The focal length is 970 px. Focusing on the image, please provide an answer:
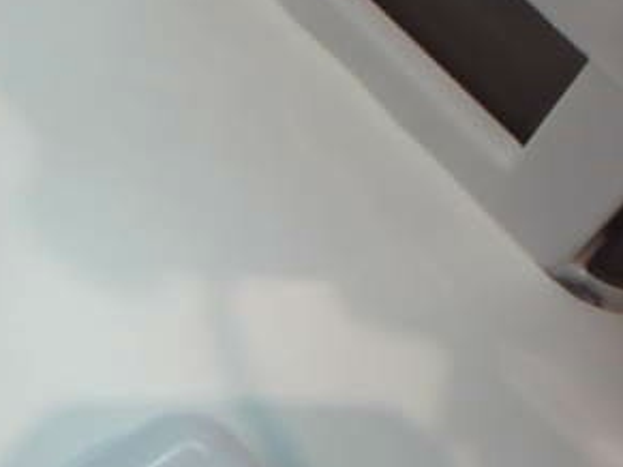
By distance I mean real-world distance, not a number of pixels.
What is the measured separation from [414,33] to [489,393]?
3.07 inches

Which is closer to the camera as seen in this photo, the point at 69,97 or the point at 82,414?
the point at 82,414

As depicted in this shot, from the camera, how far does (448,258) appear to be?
208mm

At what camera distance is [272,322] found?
191 mm

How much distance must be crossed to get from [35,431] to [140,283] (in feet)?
0.117

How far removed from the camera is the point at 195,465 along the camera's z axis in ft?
0.506

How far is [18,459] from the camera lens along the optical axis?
0.544 ft

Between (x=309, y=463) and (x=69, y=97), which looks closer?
(x=309, y=463)

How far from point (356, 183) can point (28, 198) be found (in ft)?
0.229

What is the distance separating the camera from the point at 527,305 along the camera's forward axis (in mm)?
206

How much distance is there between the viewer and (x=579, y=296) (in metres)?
0.209

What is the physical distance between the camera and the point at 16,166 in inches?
7.71

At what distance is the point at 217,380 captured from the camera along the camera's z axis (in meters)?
0.182

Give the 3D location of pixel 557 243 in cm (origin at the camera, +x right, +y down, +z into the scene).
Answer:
(5.0, 0.2, 20.3)

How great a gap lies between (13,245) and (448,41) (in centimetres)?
9.8

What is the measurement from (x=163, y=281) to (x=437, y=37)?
0.254 ft

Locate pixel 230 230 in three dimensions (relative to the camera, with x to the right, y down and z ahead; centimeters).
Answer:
(-1.7, -0.1, 19.9)

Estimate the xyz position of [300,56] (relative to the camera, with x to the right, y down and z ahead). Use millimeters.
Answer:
(-3, -41, 228)

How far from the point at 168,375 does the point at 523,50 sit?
0.092m

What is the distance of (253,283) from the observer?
19.4cm
